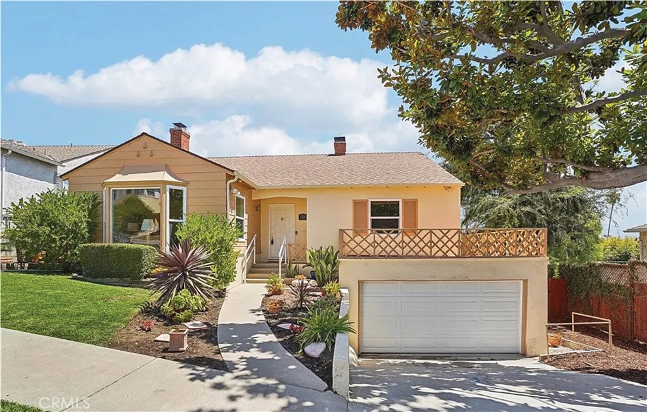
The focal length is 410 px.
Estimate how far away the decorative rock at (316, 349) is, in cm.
682.8
